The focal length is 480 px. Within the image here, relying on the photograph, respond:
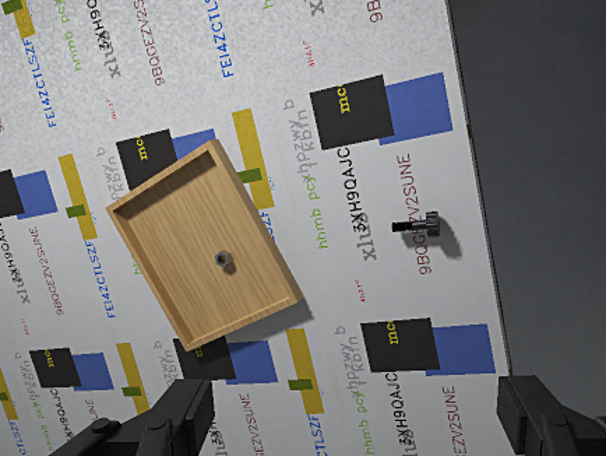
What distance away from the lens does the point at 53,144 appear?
483 millimetres

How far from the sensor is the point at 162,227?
1.496 feet

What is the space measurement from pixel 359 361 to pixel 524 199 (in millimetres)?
640

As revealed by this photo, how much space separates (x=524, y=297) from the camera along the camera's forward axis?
94.9cm

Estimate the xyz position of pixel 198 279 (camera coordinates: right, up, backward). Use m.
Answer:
(-0.094, -0.047, -0.456)

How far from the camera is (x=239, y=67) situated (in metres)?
0.393

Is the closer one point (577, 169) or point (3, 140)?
point (3, 140)

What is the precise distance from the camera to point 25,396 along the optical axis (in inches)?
23.18

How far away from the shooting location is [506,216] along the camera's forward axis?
3.031ft

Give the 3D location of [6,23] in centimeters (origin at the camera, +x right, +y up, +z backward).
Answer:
(-27.3, 19.0, -46.8)

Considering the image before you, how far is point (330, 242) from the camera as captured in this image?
0.401 meters

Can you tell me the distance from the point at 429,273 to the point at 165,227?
241 millimetres

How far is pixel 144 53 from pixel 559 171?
2.505 ft

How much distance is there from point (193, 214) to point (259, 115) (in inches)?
4.32

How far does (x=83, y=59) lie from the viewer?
447 mm
